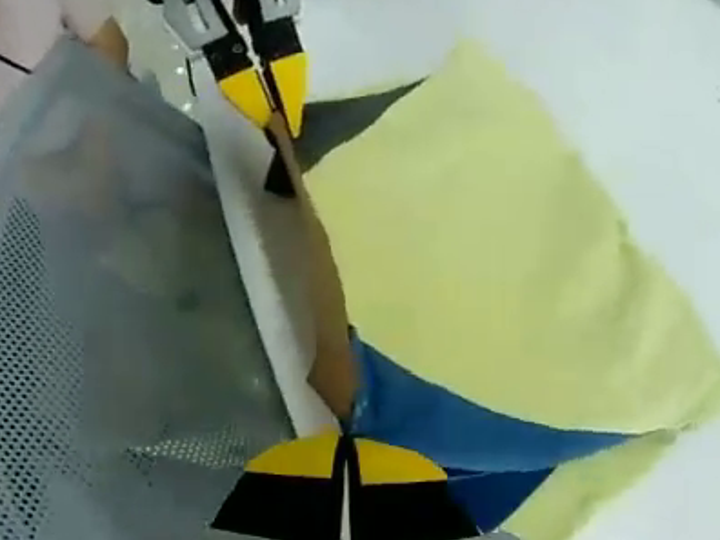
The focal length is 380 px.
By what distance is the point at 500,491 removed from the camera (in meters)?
0.18

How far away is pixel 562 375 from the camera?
20.1cm

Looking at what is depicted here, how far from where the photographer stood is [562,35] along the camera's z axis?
34.8 centimetres

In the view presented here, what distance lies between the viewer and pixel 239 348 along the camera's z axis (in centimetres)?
23.6

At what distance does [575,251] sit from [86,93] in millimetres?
364

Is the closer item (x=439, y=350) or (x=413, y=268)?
(x=439, y=350)

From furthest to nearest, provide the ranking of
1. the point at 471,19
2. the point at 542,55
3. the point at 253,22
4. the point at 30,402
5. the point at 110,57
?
the point at 110,57 → the point at 471,19 → the point at 542,55 → the point at 253,22 → the point at 30,402

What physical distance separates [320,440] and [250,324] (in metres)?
0.16

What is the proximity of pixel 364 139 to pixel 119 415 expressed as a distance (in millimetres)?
255

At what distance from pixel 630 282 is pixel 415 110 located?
21.7cm

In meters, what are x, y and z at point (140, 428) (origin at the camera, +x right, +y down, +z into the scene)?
(-0.110, 0.082, 0.161)

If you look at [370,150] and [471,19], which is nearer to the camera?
[370,150]

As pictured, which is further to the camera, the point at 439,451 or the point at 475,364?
the point at 475,364

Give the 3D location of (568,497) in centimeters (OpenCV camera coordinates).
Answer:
(12.3, 13.3, 17.2)

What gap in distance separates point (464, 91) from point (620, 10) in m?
0.40

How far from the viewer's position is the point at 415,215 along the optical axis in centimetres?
25.9

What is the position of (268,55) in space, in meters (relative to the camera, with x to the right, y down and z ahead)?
(-0.048, -0.115, 0.180)

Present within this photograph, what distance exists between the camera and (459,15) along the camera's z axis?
0.37 meters

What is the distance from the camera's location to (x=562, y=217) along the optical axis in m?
0.25

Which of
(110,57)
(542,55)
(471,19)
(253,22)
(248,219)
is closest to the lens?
(253,22)

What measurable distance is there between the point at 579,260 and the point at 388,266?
0.425ft

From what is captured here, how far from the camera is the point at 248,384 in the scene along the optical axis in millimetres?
225

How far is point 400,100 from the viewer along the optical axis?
1.013 feet
